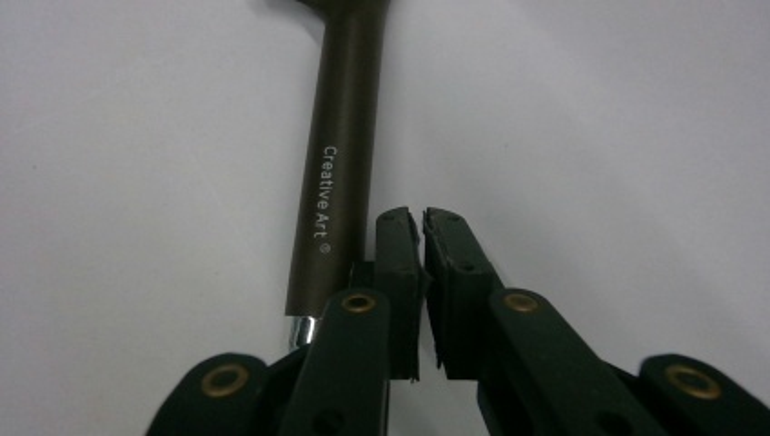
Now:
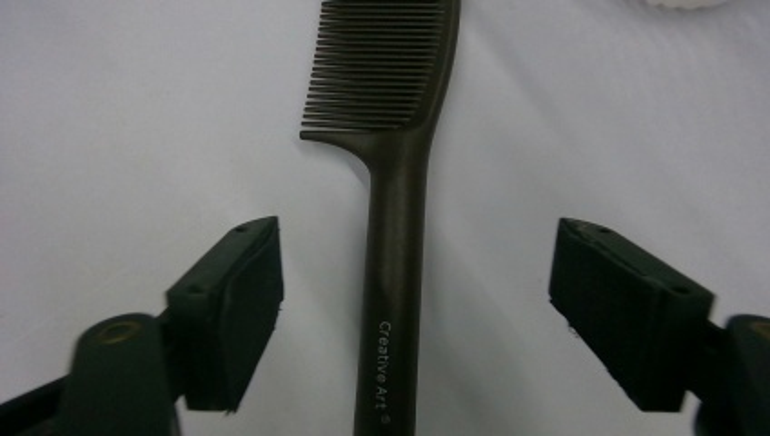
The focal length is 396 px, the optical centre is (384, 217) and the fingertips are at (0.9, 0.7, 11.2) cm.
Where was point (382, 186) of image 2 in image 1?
[335, 31]
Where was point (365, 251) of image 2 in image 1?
[314, 93]
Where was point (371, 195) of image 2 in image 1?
[323, 45]
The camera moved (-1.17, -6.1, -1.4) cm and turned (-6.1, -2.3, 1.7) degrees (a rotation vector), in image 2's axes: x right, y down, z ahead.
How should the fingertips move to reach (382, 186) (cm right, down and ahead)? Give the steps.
In image 1: (335, 31)
Lens distortion: small
Without the rotation = (335, 31) rotated by (6.1, 2.3, -1.7) degrees = (342, -21)
Shift in y = -21 - 186 = -207 px
Pixels from centre = -21 - 217 = -238 px
Depth = (focal length · move down - pixels from centre · move ahead) / shift = (396 · (-6.1) - (-238) · (-1.4)) / (-207) = (-2415.6 - 333.2) / (-207) = -2748.8 / (-207) = 13.3 cm
Right of the camera = (x - centre x) · depth / focal length = (382 - 384) · 13.3 / 396 = -0.1 cm
Down from the camera = (y - centre y) · depth / focal length = (186 - 217) · 13.3 / 396 = -1.0 cm
From the fingertips = (right, down, depth) - fingertips = (-0.1, -1.0, 13.3) - (0.9, 0.7, 11.2) = (-1.0, -1.7, 2.1) cm
Is that point where the fingertips would close? no
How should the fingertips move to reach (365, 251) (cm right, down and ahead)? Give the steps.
In image 1: (314, 93)
Lens distortion: small
Without the rotation = (314, 93) rotated by (6.1, 2.3, -1.7) degrees = (323, 48)
Shift in y = 48 - 251 = -203 px
Pixels from centre = 48 - 217 = -169 px
Depth = (focal length · move down - pixels from centre · move ahead) / shift = (396 · (-6.1) - (-169) · (-1.4)) / (-203) = (-2415.6 - 236.6) / (-203) = -2652.2 / (-203) = 13.1 cm
Right of the camera = (x - centre x) · depth / focal length = (365 - 384) · 13.1 / 396 = -0.6 cm
Down from the camera = (y - centre y) · depth / focal length = (251 - 217) · 13.1 / 396 = 1.1 cm
From the fingertips = (right, down, depth) - fingertips = (-0.6, 1.1, 13.1) - (0.9, 0.7, 11.2) = (-1.5, 0.4, 1.9) cm
Is that point where the fingertips would close? no
